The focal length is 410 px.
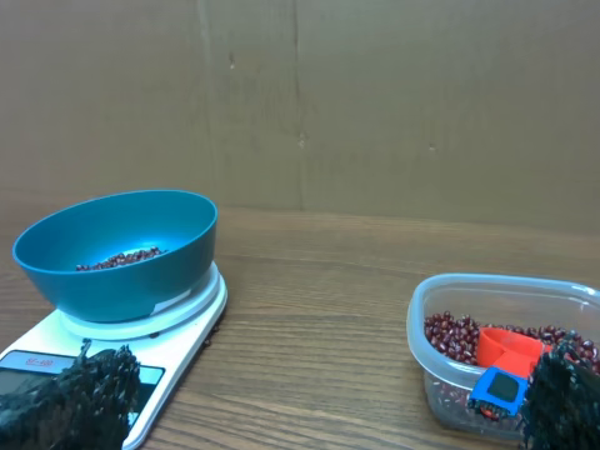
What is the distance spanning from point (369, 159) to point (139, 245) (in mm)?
330

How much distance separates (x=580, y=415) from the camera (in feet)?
0.24

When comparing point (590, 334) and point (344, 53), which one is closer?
point (590, 334)

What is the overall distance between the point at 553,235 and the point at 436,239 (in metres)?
0.17

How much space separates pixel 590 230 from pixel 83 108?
810 mm

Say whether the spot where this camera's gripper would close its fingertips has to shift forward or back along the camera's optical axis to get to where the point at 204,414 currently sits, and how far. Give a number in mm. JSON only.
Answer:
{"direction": "forward", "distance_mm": 219}

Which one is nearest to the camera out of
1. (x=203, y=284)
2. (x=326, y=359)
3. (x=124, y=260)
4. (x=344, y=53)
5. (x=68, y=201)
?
(x=326, y=359)

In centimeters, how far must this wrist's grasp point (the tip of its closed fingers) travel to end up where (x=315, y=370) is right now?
26.7

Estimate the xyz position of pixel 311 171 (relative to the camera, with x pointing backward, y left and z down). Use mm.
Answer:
(-628, -20, -82)

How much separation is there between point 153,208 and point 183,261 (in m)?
0.14

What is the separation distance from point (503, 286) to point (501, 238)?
0.25 metres

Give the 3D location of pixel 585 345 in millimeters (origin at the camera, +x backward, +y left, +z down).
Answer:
(-297, -224, 95)

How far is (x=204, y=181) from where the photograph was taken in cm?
69.1

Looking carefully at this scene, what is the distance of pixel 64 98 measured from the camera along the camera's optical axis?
70.1cm

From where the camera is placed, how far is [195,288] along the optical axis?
0.39 m

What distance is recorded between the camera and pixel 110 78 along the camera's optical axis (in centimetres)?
66.1

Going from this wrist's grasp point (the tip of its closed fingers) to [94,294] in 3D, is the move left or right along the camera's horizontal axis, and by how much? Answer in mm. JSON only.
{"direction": "left", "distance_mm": 165}

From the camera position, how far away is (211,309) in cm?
39.5

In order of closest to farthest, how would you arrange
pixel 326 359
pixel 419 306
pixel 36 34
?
pixel 419 306 < pixel 326 359 < pixel 36 34

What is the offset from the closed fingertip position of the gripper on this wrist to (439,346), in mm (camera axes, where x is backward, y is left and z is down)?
(-210, -99, 60)

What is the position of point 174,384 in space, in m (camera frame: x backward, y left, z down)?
(-0.327, 0.097, 0.125)

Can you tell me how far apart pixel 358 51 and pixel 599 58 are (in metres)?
0.30

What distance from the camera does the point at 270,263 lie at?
51.4cm

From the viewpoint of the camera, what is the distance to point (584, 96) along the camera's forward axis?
47.8 cm

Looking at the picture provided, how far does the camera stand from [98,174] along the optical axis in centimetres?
74.7

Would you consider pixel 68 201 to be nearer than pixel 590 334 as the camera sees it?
No

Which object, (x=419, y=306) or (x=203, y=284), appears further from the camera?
(x=203, y=284)
